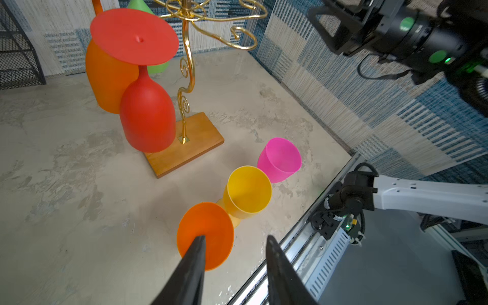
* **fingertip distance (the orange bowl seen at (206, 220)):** 19 cm
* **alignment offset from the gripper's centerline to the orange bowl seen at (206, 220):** 4 cm to the left and 13 cm down
